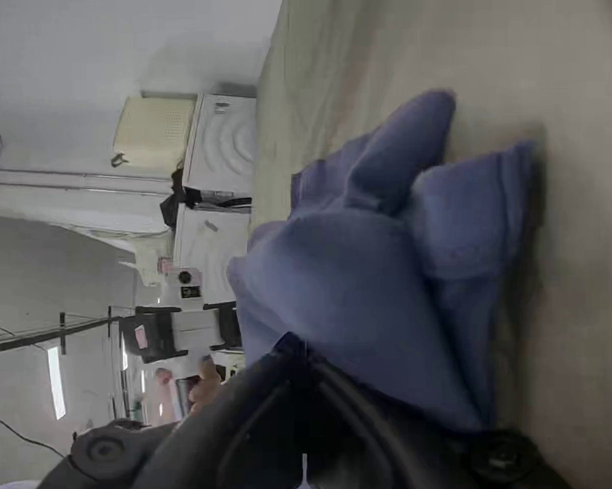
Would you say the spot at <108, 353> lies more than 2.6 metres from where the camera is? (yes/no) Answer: Yes
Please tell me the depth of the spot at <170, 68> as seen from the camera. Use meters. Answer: 1.26 metres
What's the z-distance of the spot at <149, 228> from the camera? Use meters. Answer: 2.28 metres
